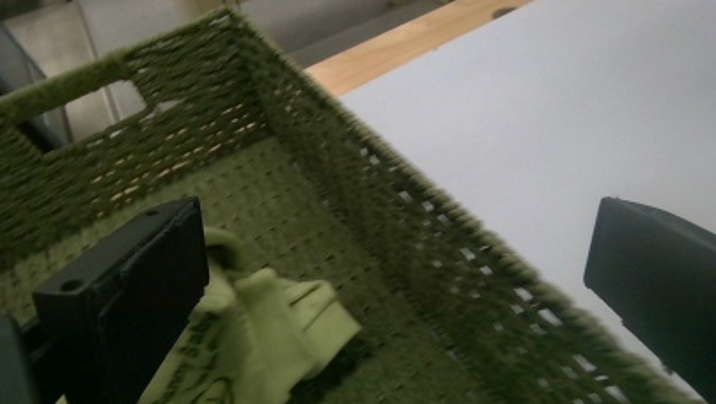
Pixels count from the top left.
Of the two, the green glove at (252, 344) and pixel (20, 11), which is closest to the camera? the green glove at (252, 344)
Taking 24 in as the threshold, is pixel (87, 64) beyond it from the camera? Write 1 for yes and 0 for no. 0
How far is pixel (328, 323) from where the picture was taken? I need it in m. 0.215 m
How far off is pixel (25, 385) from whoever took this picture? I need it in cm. 4.5 cm
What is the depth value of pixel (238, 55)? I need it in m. 0.317 m
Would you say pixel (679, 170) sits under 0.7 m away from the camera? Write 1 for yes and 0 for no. 1
